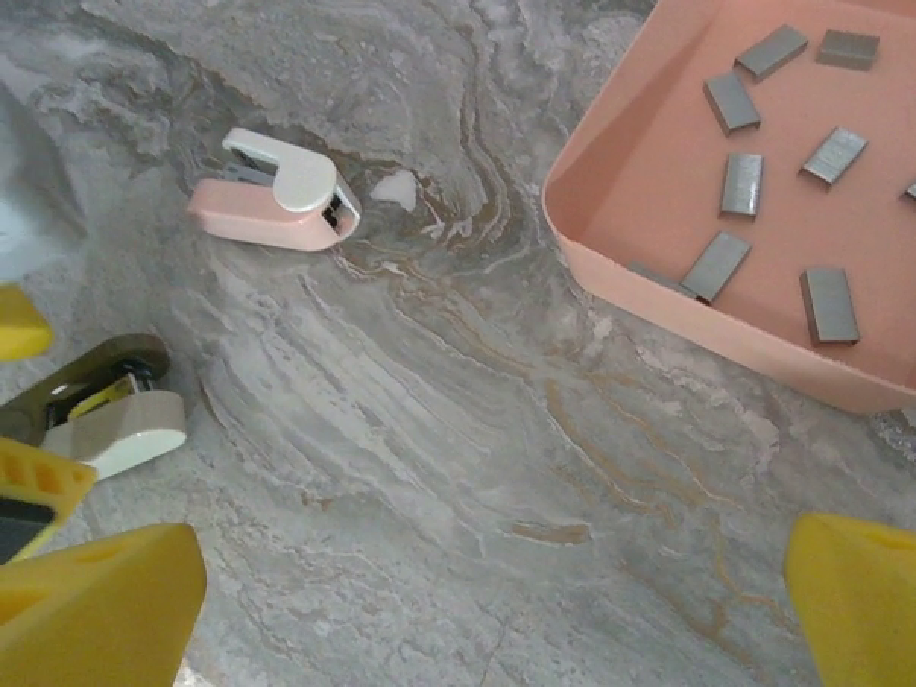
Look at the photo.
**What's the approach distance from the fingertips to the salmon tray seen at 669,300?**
Approx. 3.5 in

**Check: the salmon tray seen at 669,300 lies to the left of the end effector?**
Nope

